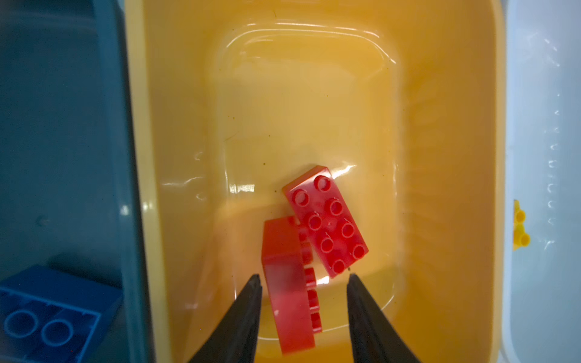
The side offset from the fingertips to the red lego at (x=286, y=283) works out to 0.6 centimetres left.
According to the wrist camera, the red lego at (x=286, y=283) sits relative to the claw's center line at 0.4 centimetres up.
The estimated depth of the red lego at (x=286, y=283) from the camera is 9.0 centimetres.
